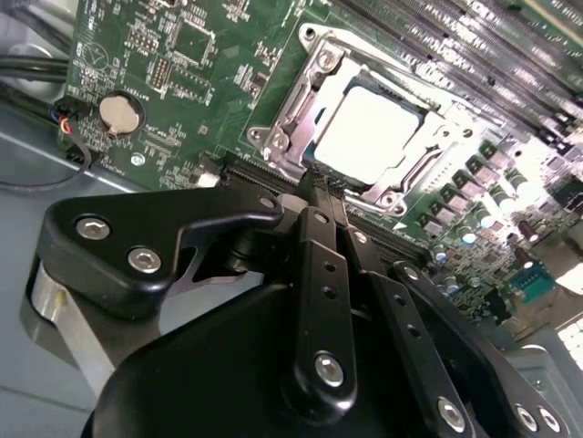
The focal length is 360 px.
Pick the nearer of the cpu cover at x=305, y=91 and point x=107, y=226. Tell me briefly. Of the cpu cover at x=305, y=91 and point x=107, y=226, the lower depth value goes to point x=107, y=226.
What's the z-distance of point x=574, y=301 from the camera in cm? A rough figure will do. Tell me briefly. The depth of point x=574, y=301 is 21 cm.
At what distance from the camera does the motherboard at x=183, y=74 appear in cm? A rough figure will do. Tell me briefly. Along the camera's viewing axis, the motherboard at x=183, y=74 is 18 cm out.
point x=124, y=81 vs point x=221, y=197, which is further away
Tell me briefly. Between point x=124, y=81 and point x=221, y=197, the more distant from the lens is point x=124, y=81.
Please tell me whether point x=455, y=144 or point x=465, y=59 is farther from the camera. Tell me briefly. Of point x=455, y=144 and point x=465, y=59, the one sitting further away is point x=455, y=144.
I want to know how far point x=66, y=96 is from the camera. Measure in cm. A rough figure will do. Tell me briefly. Point x=66, y=96 has a depth from the camera of 18 cm.
